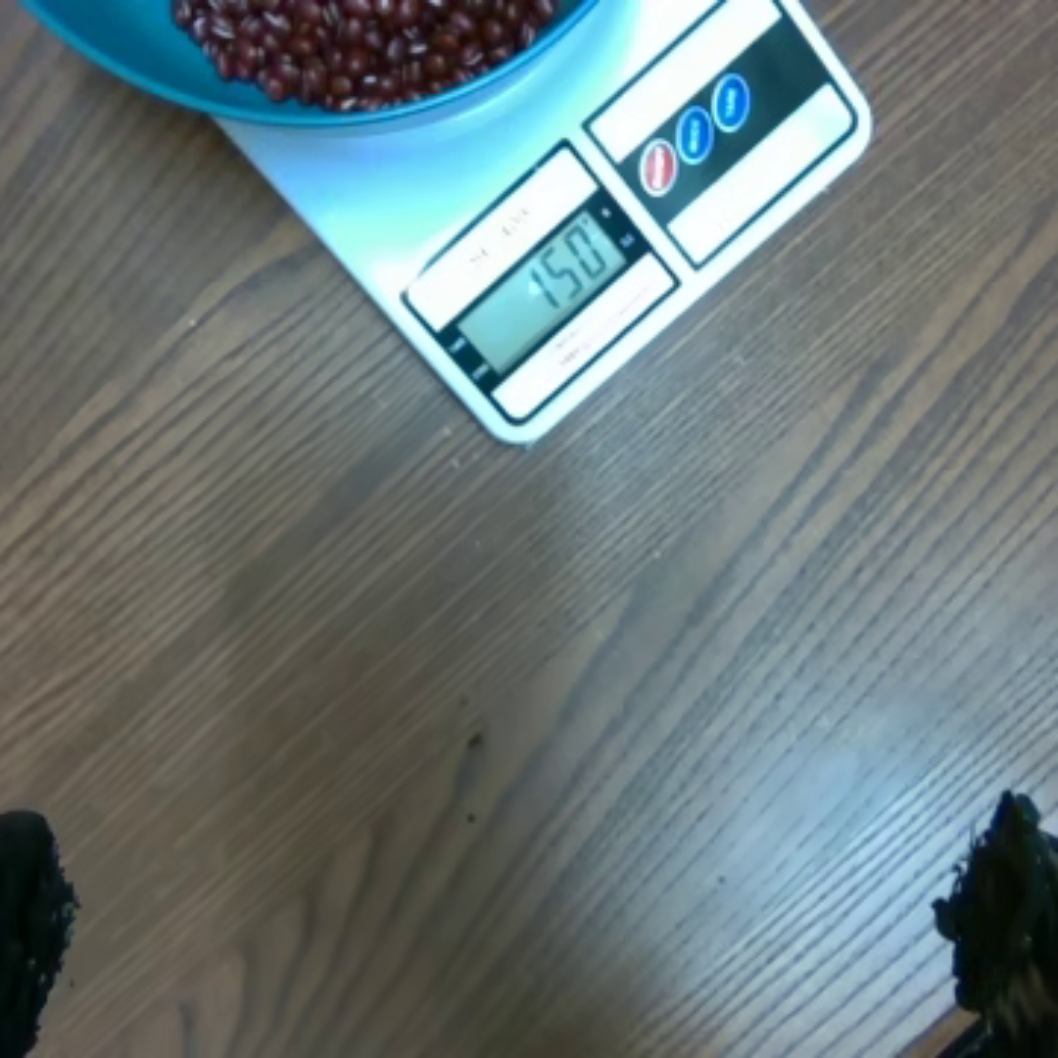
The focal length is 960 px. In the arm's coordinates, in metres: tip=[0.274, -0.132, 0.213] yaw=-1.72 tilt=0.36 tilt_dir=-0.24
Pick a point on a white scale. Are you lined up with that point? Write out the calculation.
White scale: at (545, 216)
Where the gripper would land: (506, 567)
Error right in the picture ≈ 0.011 m
Error up in the picture ≈ 0.109 m
Picture right, in the arm's axes = (cos(yaw), sin(yaw)) = (cos(-1.72), sin(-1.72)) = (-0.149, -0.989)
Picture up, in the arm's axes = (-sin(yaw), cos(yaw)) = (0.989, -0.149)
Move = error right * picture right + error up * picture up = 0.011 * (-0.149, -0.989) + 0.109 * (0.989, -0.149) = (0.106, -0.027) m
Target = tip + move = (0.274, -0.132) + (0.106, -0.027) = (0.380, -0.159) m
Distance to move = sqrt(0.106^2 + (-0.027)^2) = 0.109 m
Lined up (within 0.02 m)? 0.109 >= 0.02, so no
